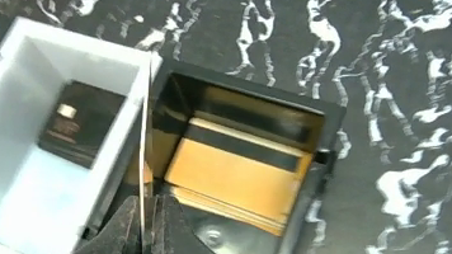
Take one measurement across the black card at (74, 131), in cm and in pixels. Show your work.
Real size ≈ 6.3 cm
Edges: (62, 156), (96, 87)
Size in pixels = √((96 − 62)² + (156 − 87)²) = 77 px
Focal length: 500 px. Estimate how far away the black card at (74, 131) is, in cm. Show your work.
Depth = focal length × real size / size in pixels = 500 × 6.3 / 77 = 40.9 cm
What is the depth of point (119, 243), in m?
0.10
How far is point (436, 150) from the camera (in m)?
0.34
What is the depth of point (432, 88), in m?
0.36
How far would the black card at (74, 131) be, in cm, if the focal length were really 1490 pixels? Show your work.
Depth = focal length × real size / size in pixels = 1490 × 6.3 / 77 = 121.9 cm
